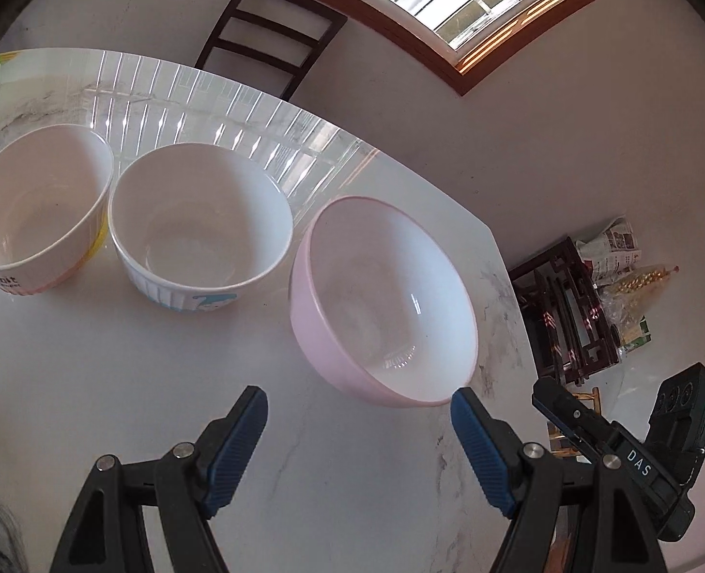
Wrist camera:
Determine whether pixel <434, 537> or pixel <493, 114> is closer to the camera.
pixel <434, 537>

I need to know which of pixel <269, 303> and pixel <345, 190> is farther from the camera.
pixel <345, 190>

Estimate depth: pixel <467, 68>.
79.5 cm

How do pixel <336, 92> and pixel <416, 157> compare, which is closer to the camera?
pixel <336, 92>

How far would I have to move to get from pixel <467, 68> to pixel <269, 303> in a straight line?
109.2 cm

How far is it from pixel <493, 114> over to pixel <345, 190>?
101.2 cm

